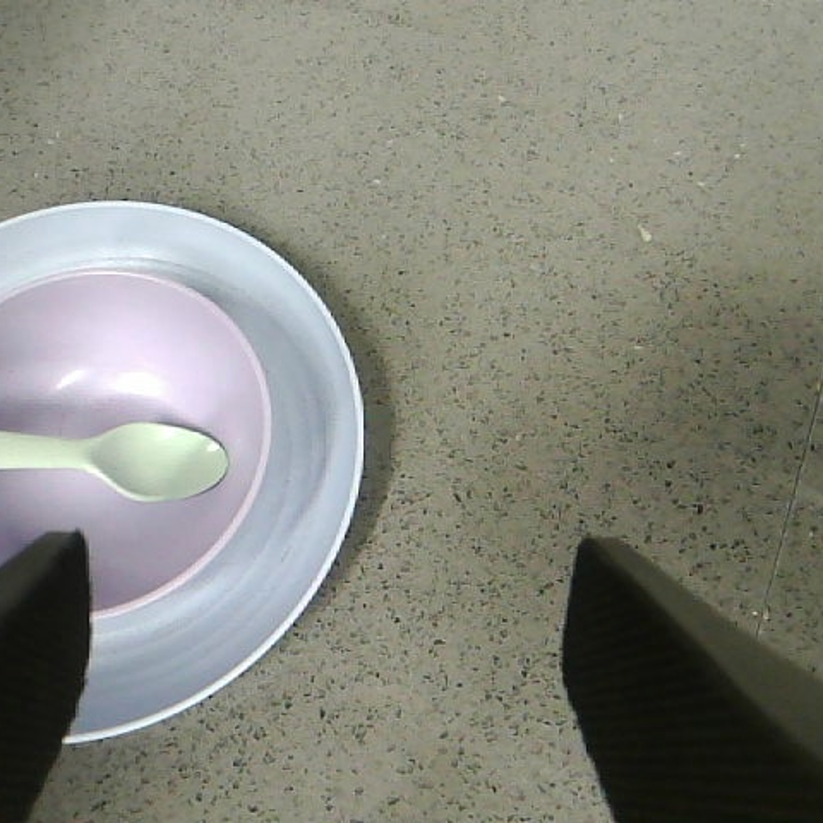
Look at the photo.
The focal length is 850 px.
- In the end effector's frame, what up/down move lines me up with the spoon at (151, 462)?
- down 7.9 centimeters
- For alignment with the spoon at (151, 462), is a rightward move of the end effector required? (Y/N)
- N
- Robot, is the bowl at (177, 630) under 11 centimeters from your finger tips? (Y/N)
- N
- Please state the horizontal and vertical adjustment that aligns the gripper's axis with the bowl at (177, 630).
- left 5.9 centimeters; down 13.0 centimeters
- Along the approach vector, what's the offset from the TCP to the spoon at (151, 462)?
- 19.8 centimeters
